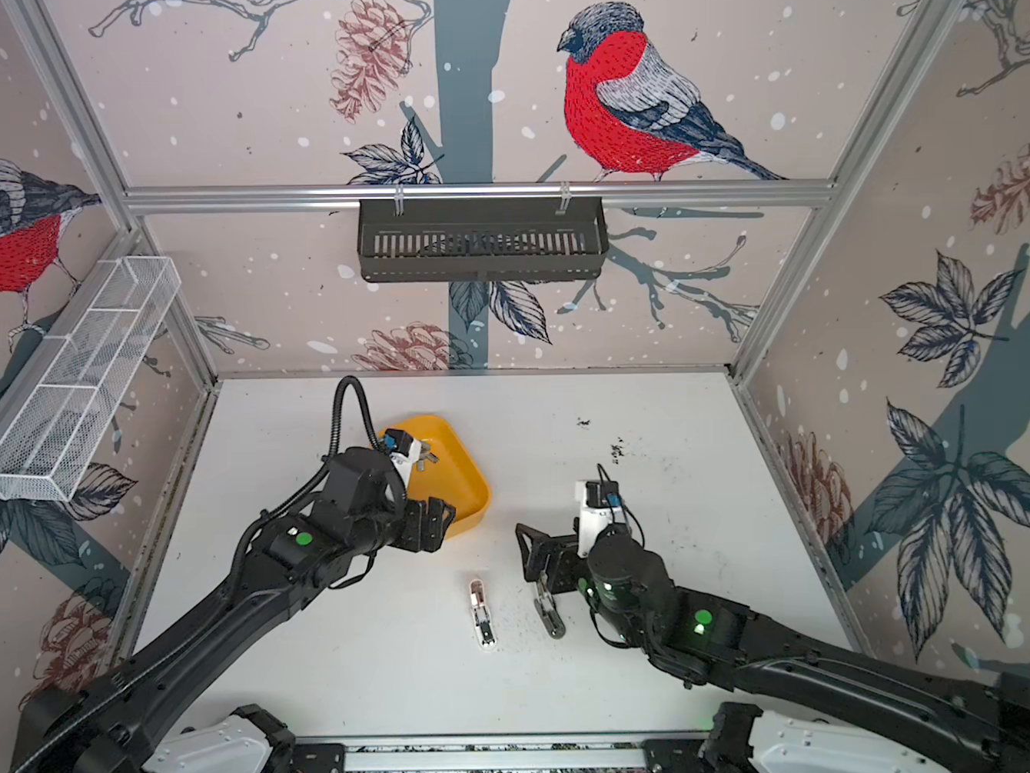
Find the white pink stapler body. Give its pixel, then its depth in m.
(483, 619), 0.869 m
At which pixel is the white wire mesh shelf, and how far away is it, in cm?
(42, 453), 71.1 cm
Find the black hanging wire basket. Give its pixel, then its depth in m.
(566, 238), 0.952 m
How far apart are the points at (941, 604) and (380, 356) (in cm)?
103.4
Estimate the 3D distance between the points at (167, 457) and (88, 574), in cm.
32.1
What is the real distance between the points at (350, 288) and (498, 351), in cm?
35.0
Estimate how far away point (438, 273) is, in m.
0.925
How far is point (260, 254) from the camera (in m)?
1.062
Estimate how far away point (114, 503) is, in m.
0.959
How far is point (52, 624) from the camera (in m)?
0.803
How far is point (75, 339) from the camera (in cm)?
79.0
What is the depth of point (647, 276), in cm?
110.6
